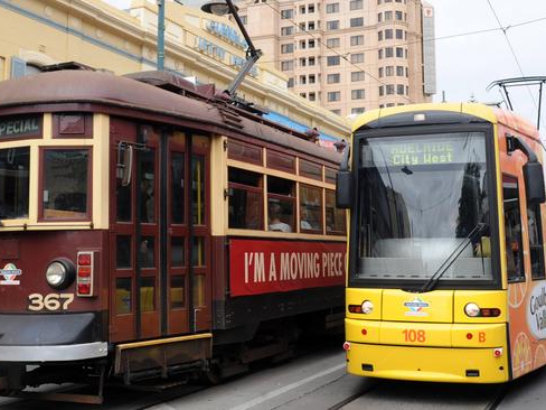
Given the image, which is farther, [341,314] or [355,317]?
[341,314]

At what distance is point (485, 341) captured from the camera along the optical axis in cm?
640

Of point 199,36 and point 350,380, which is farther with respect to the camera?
point 199,36

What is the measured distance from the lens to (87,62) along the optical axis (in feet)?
57.0

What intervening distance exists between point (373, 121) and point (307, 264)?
2707mm

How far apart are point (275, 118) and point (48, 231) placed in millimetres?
19867

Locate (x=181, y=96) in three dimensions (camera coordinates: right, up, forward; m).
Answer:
(-0.99, 1.18, 7.23)

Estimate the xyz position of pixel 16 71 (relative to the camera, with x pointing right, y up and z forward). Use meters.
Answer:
(-5.91, 3.08, 15.28)

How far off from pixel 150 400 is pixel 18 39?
37.0 feet

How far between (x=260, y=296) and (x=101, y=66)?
1203 centimetres

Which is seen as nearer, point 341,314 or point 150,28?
point 341,314

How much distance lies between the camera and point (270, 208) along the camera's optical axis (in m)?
8.43

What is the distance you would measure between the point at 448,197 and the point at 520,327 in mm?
1534

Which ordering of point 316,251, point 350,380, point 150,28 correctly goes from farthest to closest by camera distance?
point 150,28 → point 316,251 → point 350,380

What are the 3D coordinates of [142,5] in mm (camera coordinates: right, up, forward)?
(-3904, 5983, 19879)

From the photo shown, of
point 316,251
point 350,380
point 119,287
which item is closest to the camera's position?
point 119,287

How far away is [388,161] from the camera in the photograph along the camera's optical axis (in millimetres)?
7271

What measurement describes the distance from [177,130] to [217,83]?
16564 mm

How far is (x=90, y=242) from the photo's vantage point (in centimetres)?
597

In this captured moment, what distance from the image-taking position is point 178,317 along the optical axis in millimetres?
6728

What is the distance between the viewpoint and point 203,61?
72.2ft

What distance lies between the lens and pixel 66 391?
24.6 feet

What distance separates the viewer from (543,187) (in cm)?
682
